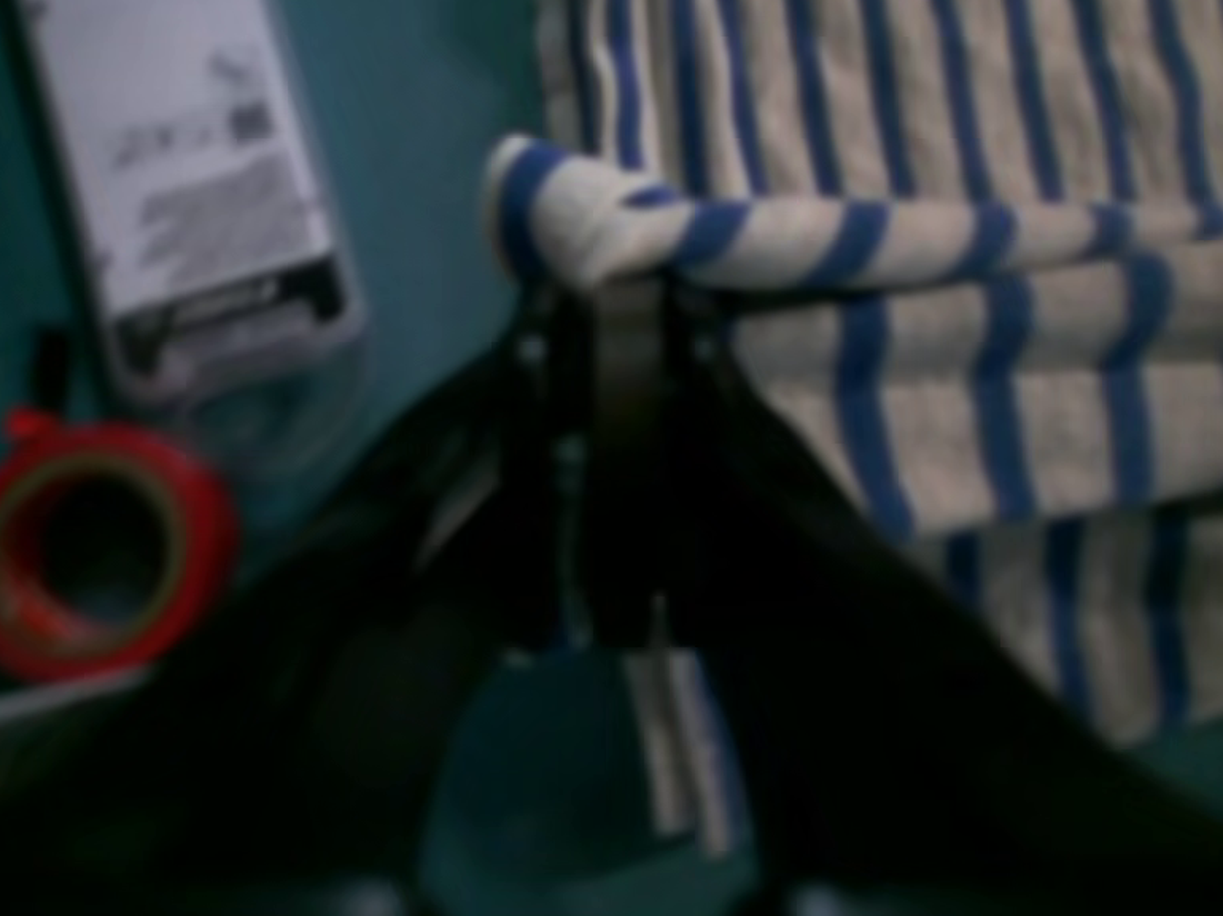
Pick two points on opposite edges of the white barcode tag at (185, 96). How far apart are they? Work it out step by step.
Physical span ≈ 4.9 cm
Edge pixels: (53, 130), (290, 70)
Span in the image = √((290 − 53)² + (130 − 70)²) = 244 px
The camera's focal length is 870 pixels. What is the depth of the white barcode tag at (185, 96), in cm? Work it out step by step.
Distance from the camera = focal length × physical span / span in the image = 870 × 4.9 / 244 = 17.5 cm
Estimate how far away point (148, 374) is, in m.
0.167
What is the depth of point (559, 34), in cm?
19.9
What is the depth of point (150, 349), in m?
0.167
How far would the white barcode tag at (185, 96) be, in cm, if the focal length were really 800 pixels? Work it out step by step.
Distance from the camera = focal length × physical span / span in the image = 800 × 4.9 / 244 = 16.1 cm
